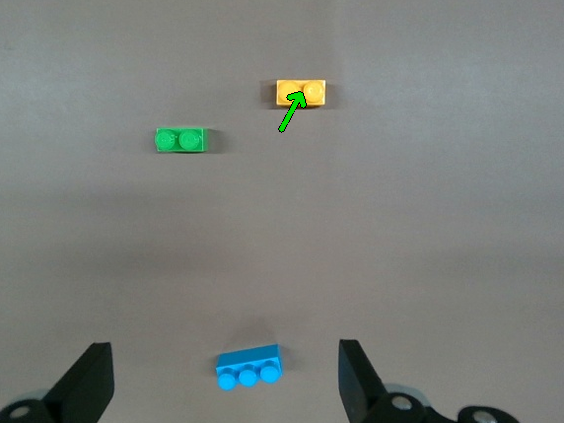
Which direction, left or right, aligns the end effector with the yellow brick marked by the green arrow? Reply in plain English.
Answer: For alignment with the yellow brick marked by the green arrow, the direction of travel is right.
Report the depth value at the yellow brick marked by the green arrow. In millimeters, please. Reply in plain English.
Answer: The picture puts the yellow brick marked by the green arrow at a depth of 492 mm.
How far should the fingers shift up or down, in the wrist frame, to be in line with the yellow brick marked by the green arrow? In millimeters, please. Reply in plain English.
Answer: Aligning the fingers with the yellow brick marked by the green arrow, as seen in the wrist camera, takes a vertical move of 174 mm up.
